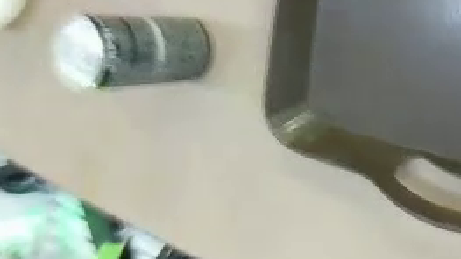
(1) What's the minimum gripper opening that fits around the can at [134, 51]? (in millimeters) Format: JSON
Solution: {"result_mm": 48}
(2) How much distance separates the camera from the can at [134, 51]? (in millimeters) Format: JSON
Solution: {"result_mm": 429}
